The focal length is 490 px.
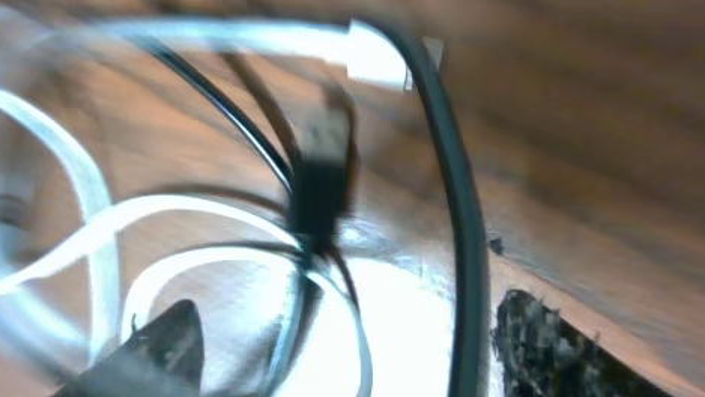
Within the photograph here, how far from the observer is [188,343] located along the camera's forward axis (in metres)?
0.096

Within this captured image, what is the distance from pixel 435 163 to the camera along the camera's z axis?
0.121 meters

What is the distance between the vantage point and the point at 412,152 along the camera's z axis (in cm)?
12.2

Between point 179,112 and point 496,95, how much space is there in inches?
3.44

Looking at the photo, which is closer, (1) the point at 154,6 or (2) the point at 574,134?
(2) the point at 574,134

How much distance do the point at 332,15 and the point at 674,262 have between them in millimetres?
98

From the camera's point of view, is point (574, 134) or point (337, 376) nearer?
point (574, 134)

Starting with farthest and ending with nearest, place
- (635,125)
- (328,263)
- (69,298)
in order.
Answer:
(69,298), (328,263), (635,125)

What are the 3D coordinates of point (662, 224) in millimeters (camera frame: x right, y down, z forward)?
(68, 6, 110)

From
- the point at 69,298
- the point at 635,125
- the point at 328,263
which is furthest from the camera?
the point at 69,298

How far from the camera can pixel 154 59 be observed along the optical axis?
0.138 metres

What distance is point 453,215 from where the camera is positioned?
0.122 m

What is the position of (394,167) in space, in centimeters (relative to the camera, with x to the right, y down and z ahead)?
(1.1, -0.8, 12.4)

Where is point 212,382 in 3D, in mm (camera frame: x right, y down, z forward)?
(-44, 57, 153)

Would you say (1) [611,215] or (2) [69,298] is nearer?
(1) [611,215]

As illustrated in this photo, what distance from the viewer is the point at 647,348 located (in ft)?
0.379

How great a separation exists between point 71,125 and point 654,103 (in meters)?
0.161

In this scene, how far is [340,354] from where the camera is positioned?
5.44 inches

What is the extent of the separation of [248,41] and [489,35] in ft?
0.204

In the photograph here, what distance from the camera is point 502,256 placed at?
121 mm

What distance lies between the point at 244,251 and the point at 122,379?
0.071 metres

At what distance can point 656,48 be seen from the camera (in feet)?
0.339

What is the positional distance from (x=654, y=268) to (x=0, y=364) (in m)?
0.215
